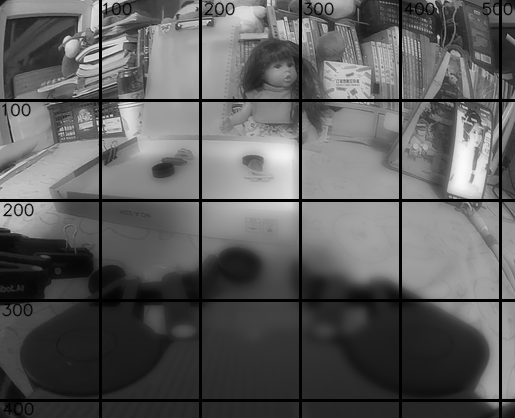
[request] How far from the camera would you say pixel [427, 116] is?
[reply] It's about 30.6 centimeters away.
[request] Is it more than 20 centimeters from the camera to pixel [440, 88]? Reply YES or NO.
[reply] YES
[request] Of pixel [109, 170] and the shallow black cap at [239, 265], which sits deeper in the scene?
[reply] The more distant is pixel [109, 170].
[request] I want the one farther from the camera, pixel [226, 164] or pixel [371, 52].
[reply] That's pixel [371, 52].
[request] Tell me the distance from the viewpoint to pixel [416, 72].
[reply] That's 44.4 centimeters.
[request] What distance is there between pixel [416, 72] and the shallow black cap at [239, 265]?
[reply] 64.0 centimeters or so.
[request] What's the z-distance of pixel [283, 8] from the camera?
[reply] 48.5 centimeters from the camera.
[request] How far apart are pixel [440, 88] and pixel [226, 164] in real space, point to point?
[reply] It's about 37.4 centimeters.
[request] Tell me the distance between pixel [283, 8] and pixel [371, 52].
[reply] About 26.9 centimeters apart.
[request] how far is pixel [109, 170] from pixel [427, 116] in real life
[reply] Roughly 53.6 centimeters.
